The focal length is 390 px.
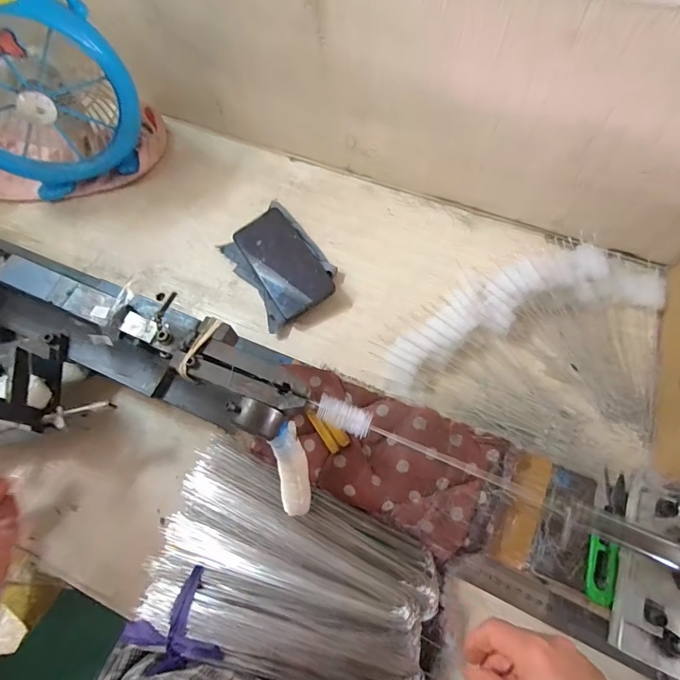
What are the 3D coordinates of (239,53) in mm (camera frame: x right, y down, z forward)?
(-134, -382, 512)

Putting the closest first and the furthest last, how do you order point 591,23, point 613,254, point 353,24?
point 591,23 < point 353,24 < point 613,254

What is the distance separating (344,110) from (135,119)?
308 mm

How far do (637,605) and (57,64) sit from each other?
894 millimetres

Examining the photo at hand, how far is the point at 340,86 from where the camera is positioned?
0.49m

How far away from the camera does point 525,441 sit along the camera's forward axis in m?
0.44

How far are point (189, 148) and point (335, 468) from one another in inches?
21.73

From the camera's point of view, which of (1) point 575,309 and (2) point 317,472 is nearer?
(2) point 317,472

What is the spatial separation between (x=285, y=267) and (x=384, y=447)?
0.27 metres

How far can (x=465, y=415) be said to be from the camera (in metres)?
0.46

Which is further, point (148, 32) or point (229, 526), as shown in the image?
point (148, 32)

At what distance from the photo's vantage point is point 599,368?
18.41 inches

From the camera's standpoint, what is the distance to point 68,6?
17.23 inches

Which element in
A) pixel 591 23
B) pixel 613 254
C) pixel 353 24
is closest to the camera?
pixel 591 23

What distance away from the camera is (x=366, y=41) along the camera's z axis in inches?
16.90

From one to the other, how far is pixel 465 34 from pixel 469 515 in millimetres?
468

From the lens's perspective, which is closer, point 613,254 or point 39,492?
point 39,492

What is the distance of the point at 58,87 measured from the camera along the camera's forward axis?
1.786 feet

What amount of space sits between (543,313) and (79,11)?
64.7cm

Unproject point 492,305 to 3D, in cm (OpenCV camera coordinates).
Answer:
(18.7, -4.3, 48.0)

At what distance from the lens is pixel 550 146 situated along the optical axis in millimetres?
449

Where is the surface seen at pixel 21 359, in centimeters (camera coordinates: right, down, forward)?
(-31.0, 1.9, 38.8)

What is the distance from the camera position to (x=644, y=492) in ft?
1.15
